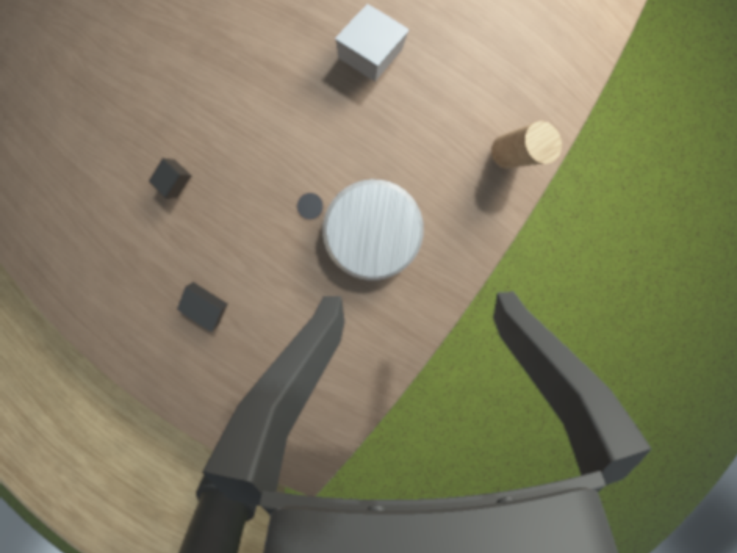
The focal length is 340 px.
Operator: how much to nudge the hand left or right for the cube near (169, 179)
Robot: Left: 21.8 cm.
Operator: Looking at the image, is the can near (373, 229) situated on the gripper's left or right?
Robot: Left.
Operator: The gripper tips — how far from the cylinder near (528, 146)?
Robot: 16.2 cm.
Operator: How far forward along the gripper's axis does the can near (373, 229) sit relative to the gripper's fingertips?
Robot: 12.0 cm.
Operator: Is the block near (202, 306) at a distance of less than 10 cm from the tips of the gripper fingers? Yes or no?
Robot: No.
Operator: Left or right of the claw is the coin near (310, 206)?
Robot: Left.
